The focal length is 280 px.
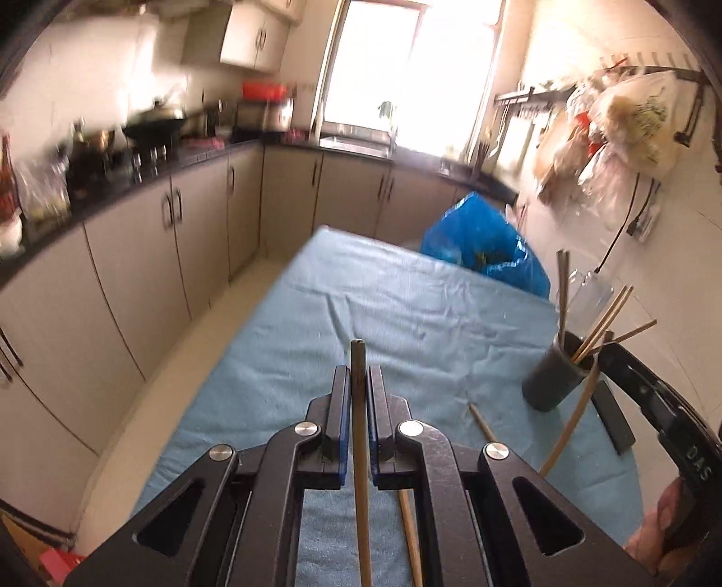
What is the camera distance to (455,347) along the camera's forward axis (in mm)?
404

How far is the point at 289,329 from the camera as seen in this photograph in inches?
14.18

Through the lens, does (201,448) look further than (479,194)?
No

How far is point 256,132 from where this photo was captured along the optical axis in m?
1.283

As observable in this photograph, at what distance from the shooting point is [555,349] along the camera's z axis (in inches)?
11.90

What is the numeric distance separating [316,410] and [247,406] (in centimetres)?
20.7

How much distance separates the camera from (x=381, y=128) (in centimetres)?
176.1

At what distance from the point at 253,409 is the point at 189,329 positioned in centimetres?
117.2

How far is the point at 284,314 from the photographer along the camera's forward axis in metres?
0.382

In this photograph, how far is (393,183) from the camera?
1384 mm

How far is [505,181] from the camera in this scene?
1.437 metres

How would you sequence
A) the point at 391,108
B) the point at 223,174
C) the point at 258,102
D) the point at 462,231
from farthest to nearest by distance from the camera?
the point at 391,108 → the point at 258,102 → the point at 223,174 → the point at 462,231

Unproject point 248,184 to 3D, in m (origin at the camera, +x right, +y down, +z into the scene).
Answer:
(-0.601, -0.644, 1.339)

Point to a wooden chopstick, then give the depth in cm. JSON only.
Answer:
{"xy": [361, 451], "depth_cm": 11.6}

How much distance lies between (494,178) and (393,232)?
34.15 inches

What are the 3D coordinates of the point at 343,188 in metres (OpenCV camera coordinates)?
(-0.085, -0.627, 1.443)

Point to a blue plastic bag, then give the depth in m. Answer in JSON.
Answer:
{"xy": [488, 244], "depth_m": 0.841}

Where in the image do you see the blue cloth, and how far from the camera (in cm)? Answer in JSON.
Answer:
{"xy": [406, 325], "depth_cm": 41.9}

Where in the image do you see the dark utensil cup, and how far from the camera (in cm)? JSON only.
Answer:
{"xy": [553, 379], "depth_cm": 30.1}

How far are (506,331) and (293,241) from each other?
1.489m

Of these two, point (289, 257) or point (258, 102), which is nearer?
point (258, 102)
